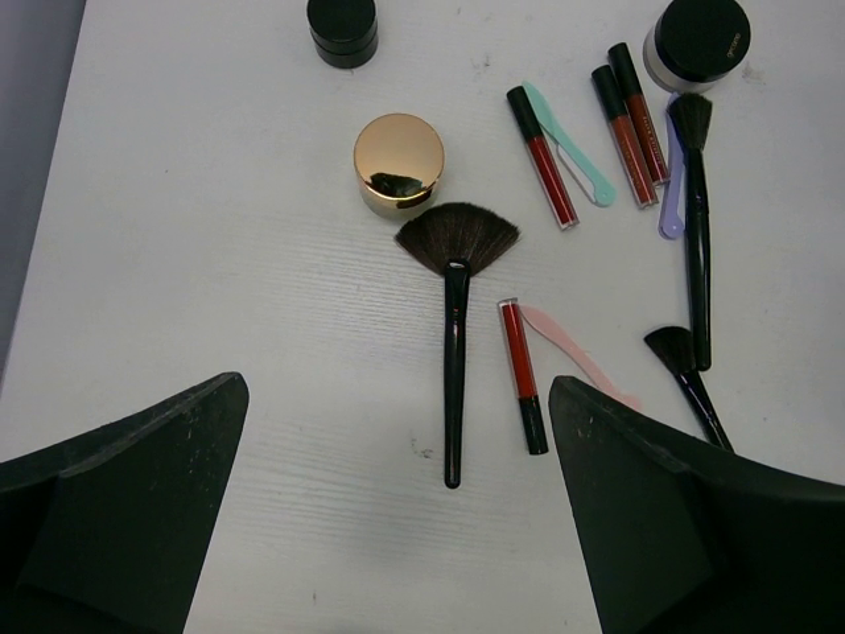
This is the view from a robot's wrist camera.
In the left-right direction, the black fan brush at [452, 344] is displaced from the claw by 2.8 cm to the right.
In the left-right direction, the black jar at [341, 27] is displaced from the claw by 4.5 cm to the left.
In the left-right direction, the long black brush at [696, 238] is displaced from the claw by 19.3 cm to the right.
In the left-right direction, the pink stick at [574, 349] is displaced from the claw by 11.1 cm to the right.
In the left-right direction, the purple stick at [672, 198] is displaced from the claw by 18.1 cm to the right.
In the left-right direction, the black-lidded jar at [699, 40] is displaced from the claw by 19.2 cm to the right.
